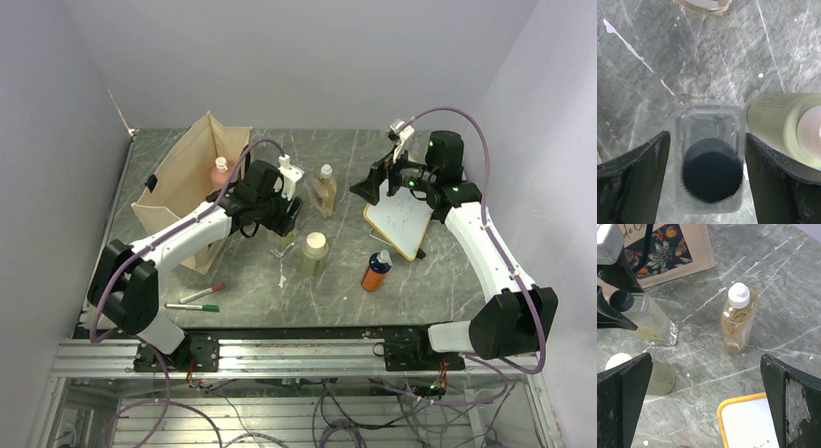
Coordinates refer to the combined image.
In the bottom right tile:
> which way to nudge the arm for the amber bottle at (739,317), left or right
Right.
